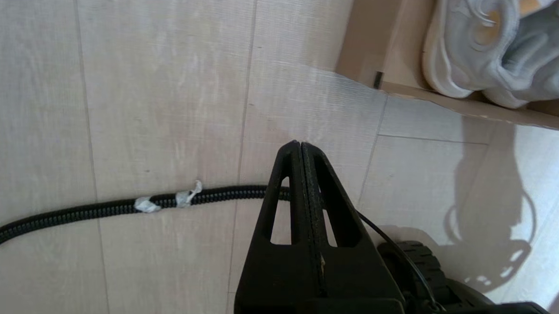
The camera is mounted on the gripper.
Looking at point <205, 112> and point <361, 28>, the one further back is point <205, 112>.
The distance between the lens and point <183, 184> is 46 cm.
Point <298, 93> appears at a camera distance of 44 cm.
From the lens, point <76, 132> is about 41 cm away.
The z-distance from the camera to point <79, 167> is 43 cm.
